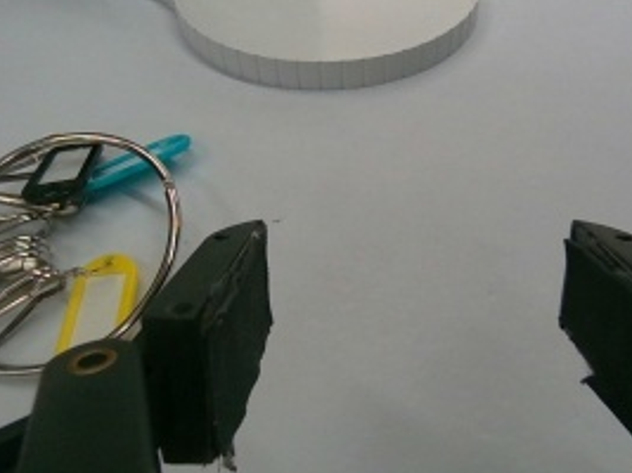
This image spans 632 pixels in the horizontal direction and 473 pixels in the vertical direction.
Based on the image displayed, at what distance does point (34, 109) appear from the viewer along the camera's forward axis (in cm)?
24.9

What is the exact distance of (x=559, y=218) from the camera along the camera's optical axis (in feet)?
0.619

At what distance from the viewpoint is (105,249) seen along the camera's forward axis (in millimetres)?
196

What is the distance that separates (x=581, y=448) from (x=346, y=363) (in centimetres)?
7.2

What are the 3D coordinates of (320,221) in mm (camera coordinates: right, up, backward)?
(2, 6, -196)

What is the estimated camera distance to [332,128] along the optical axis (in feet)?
0.747

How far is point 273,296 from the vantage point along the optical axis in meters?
0.178

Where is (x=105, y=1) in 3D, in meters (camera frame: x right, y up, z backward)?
(-0.120, 0.136, -0.307)

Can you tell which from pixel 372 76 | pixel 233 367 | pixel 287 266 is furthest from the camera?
pixel 372 76

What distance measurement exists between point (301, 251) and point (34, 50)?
0.194 m

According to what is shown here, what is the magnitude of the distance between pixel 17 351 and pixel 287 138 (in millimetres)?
125

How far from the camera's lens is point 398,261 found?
18.3 cm

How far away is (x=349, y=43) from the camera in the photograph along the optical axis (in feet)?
0.798

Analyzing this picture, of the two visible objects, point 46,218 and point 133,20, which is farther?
point 133,20

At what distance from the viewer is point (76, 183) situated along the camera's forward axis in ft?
0.638

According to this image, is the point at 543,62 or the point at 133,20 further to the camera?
the point at 133,20

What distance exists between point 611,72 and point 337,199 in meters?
0.160

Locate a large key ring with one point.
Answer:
[50,251]
